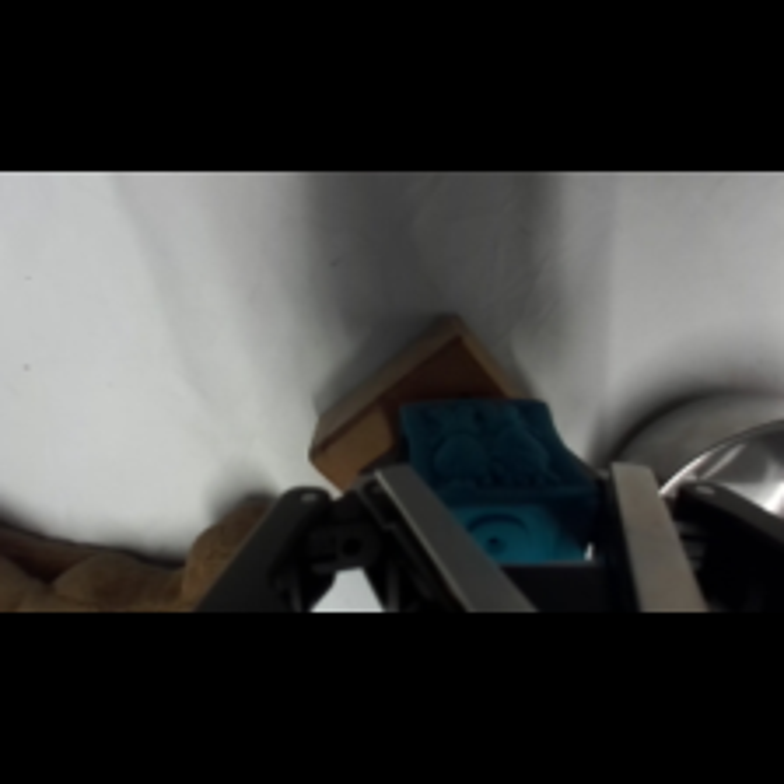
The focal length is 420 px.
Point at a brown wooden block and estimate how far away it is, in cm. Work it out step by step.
Location: (435, 383)
Edges: (313, 444), (488, 355)
Span in the image = sqrt((488 - 313)**2 + (444 - 355)**2) = 196 px
Real span ~ 8.4 cm
Depth = focal length * real span / span in the image = 420 * 8.4 / 196 = 18.0 cm
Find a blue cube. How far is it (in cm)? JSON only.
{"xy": [477, 442], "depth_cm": 13.5}
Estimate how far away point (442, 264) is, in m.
0.19
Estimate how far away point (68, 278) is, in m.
0.19
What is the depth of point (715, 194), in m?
0.18
